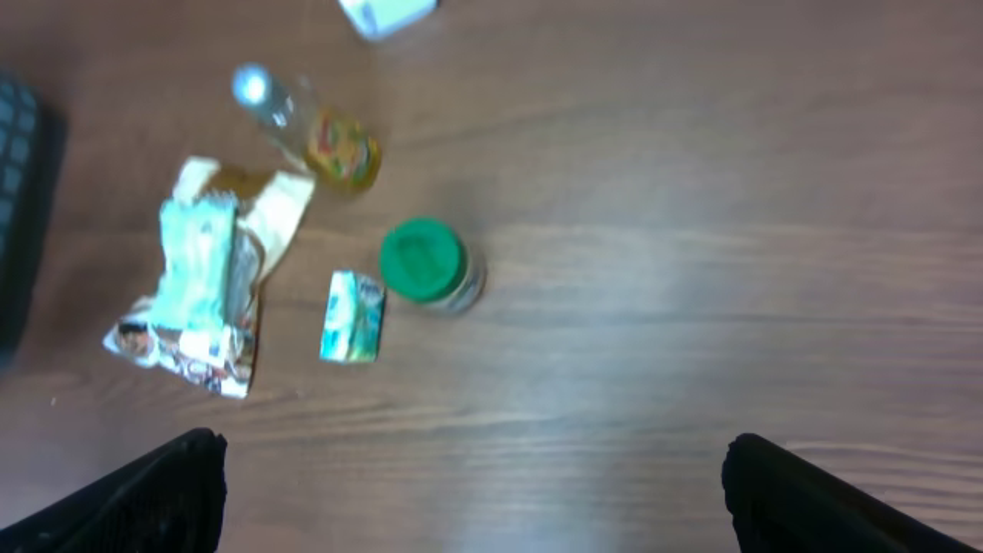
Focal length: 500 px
To grab the yellow bottle at pixel (315,131), should the operator jog the gripper to the left or right, as seen in the camera image?
left
Suppose the image is mirrored top-to-bottom; is the green-lidded jar then positioned lower in it than the yellow bottle at pixel (315,131)?
no
